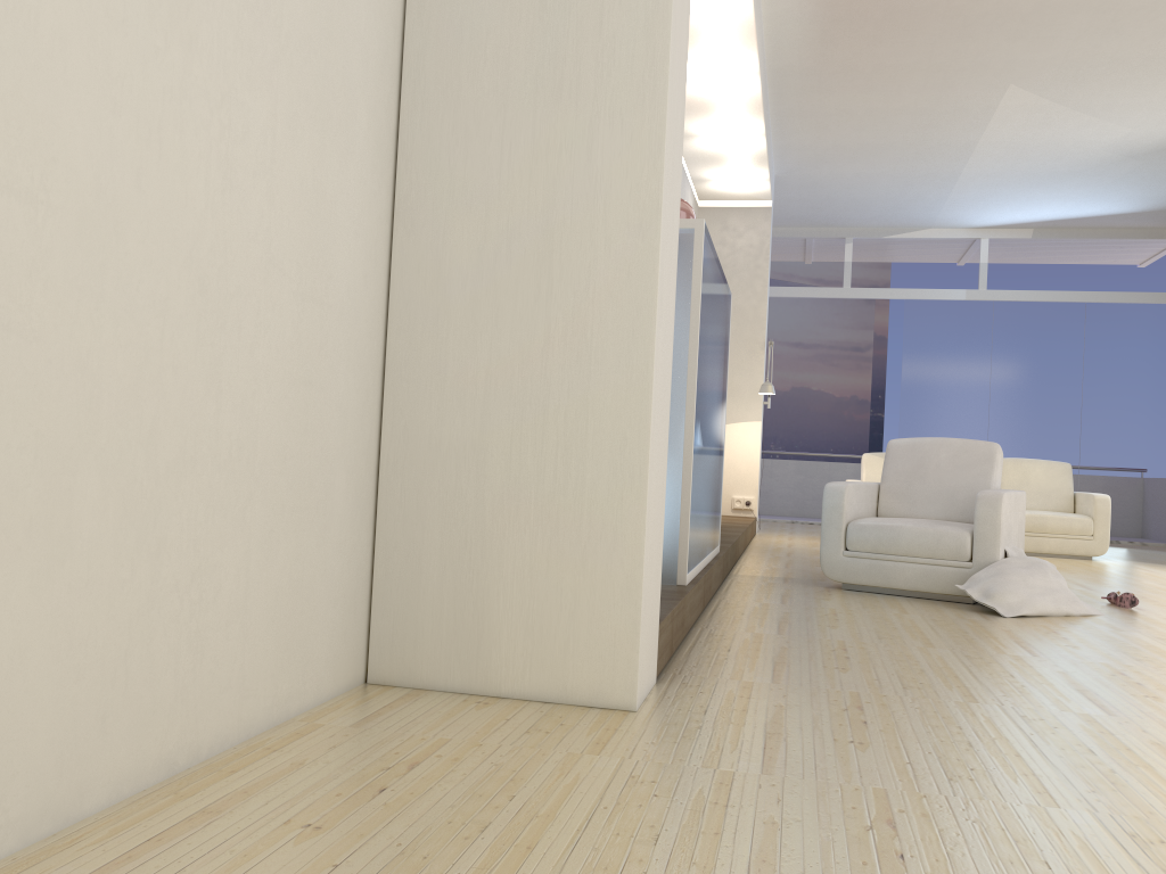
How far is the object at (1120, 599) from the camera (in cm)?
532.9
